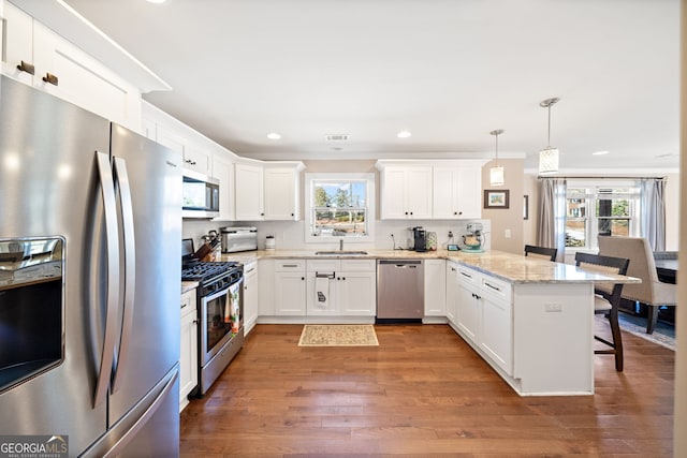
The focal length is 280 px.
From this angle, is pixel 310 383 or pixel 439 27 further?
pixel 310 383

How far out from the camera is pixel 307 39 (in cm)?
167

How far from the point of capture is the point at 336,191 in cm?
439

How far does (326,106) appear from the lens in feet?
8.60

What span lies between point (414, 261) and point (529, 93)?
2122 millimetres

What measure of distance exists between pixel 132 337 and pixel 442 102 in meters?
2.73

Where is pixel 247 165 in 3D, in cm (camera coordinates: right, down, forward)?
(-133, -88, 387)

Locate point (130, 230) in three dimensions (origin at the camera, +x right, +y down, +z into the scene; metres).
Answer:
(-0.74, 0.00, 0.97)

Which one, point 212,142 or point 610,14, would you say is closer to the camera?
point 610,14

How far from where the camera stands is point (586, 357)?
215 centimetres

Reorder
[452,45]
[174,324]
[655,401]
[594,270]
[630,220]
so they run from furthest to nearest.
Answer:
[630,220] → [594,270] → [655,401] → [452,45] → [174,324]

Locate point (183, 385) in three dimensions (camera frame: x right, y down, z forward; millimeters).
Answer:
(-1098, 1072, 1912)

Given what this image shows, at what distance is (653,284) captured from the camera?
3.35 m

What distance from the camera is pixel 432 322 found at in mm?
3701

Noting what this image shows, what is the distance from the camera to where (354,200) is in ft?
14.4

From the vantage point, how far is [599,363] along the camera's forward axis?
8.67 feet

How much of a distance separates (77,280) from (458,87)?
2.57 m

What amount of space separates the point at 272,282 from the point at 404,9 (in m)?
3.13

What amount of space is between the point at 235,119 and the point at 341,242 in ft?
7.15

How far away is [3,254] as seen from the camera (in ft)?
2.12

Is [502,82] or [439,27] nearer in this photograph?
[439,27]

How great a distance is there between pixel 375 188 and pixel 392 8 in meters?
2.96

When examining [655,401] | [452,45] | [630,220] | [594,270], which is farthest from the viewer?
[630,220]
